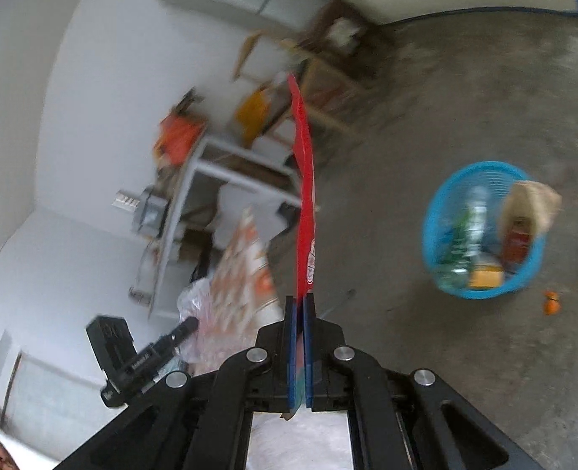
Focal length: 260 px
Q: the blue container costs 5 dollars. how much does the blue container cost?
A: the blue container costs 5 dollars.
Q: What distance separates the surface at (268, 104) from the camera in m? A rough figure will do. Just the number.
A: 1.9
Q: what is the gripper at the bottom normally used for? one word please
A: grasping
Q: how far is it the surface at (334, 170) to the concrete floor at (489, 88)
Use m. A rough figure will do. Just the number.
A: 0.9
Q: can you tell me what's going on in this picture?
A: a dark gripper holds up a thin red strip in a tilted view of a room with a grey floor, a blue round container with items in it, and some cluttered furniture.
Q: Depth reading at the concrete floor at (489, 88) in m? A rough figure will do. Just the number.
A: 0.5
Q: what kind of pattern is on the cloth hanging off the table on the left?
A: it has a blurry orange and white pattern that looks like checks.
